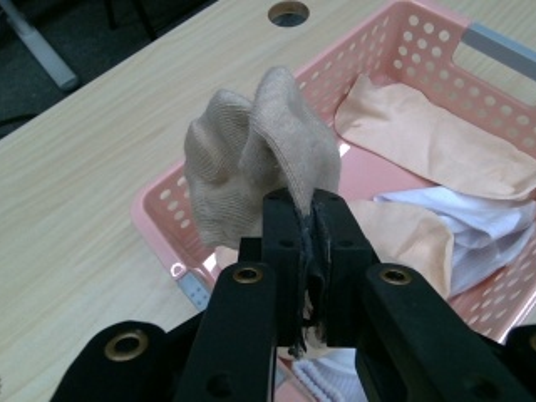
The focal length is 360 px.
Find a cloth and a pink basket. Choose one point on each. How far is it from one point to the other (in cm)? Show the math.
Cloth: at (391, 121), depth ≈ 34.3 cm
Pink basket: at (399, 49), depth ≈ 34.3 cm
Gap across the image ≈ 6.9 cm
Depth gap = 34.3 − 34.3 = 0.0 cm
Total distance = √(gap across the image² + depth gap²) = √(6.9² + 0.0²) = 6.9 cm
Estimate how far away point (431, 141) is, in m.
0.330
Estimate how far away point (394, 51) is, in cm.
34.7
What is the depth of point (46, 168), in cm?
35.4
